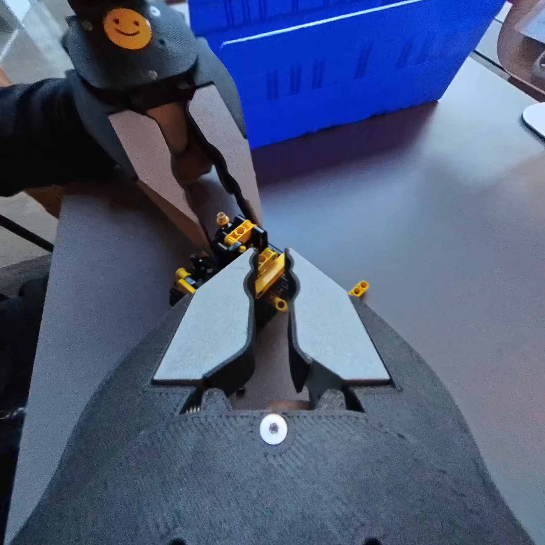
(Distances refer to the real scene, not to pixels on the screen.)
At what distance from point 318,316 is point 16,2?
17.839 ft

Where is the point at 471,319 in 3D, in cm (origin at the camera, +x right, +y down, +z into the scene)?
(15.0, 3.6, 17.3)

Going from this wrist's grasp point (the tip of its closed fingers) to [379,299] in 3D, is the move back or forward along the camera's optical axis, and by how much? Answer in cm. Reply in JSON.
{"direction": "forward", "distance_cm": 3.2}

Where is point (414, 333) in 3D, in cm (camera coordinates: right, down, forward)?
(10.6, 4.6, 17.1)

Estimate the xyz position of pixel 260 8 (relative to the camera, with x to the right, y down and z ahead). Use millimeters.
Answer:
(-17, -358, 310)

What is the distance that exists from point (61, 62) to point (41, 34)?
96.4 centimetres

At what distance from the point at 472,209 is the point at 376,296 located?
0.135m

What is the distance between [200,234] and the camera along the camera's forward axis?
0.489ft

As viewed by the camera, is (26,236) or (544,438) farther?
(26,236)

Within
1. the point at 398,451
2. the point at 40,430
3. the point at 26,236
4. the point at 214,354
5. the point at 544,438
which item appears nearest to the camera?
the point at 398,451

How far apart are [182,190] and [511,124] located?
37.7 cm

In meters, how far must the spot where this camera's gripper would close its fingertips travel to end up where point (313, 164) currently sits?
0.159

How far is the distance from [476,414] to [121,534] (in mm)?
196

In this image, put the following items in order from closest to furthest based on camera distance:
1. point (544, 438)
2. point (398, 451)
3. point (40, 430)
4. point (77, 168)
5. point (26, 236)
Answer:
point (398, 451)
point (544, 438)
point (40, 430)
point (77, 168)
point (26, 236)

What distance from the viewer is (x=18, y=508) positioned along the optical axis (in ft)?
0.463

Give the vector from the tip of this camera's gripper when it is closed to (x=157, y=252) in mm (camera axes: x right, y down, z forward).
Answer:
(-110, -5, 67)

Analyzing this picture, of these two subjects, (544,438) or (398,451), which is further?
(544,438)

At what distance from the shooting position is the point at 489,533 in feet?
0.123

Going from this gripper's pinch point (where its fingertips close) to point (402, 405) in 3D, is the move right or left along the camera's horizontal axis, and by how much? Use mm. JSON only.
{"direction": "right", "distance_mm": 34}

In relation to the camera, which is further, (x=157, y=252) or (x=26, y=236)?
(x=26, y=236)

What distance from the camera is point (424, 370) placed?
0.219 feet

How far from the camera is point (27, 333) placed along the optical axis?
0.318 metres

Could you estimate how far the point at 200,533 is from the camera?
0.037 metres

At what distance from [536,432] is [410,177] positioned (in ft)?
0.731

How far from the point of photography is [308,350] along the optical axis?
7.2 centimetres

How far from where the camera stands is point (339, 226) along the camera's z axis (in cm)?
22.0

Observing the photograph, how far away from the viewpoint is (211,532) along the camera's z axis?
3.7 cm
